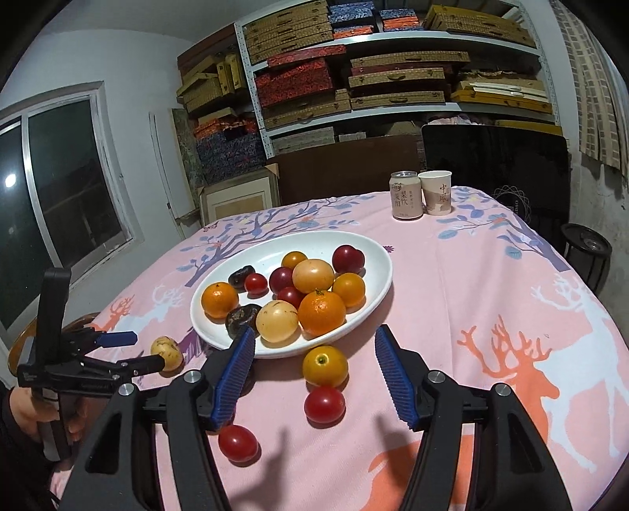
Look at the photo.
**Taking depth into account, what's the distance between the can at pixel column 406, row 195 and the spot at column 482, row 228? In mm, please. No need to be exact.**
About 159 millimetres

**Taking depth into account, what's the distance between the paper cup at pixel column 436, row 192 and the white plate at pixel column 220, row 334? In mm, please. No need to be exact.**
About 442 millimetres

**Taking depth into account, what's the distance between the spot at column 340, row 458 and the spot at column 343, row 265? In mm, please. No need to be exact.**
About 212 millimetres

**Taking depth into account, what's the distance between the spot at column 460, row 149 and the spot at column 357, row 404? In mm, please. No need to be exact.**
About 1280 millimetres

